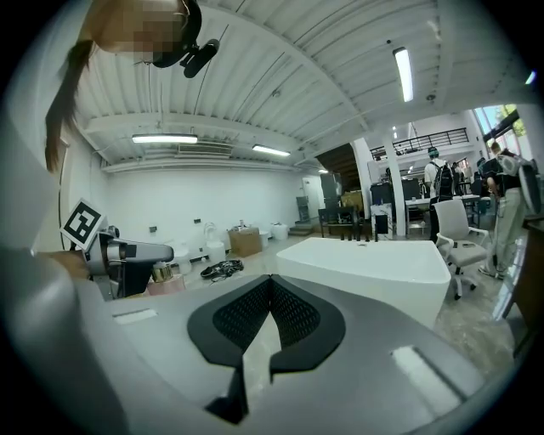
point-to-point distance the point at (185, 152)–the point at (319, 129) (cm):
317
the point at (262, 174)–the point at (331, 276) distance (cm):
406
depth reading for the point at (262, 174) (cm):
439
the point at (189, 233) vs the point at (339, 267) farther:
point at (189, 233)
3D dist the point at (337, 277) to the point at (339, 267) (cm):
8
